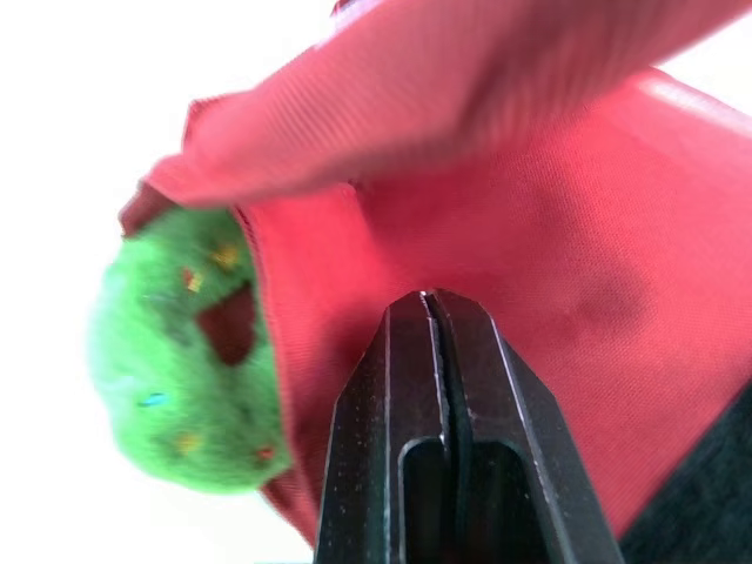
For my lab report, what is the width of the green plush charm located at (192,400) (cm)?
3.4

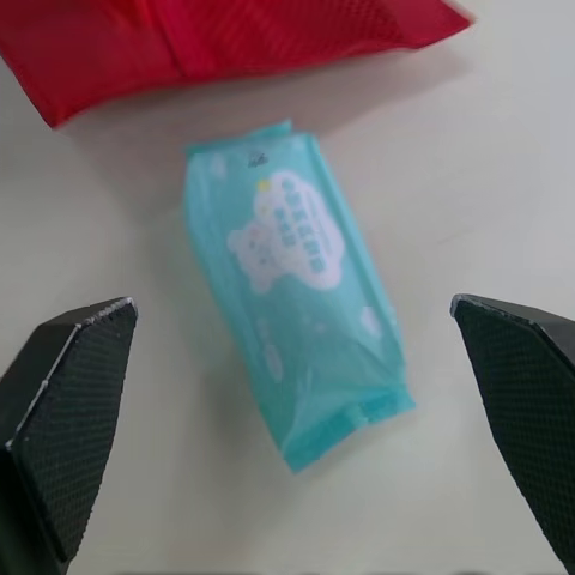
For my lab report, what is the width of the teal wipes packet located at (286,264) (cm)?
4.8

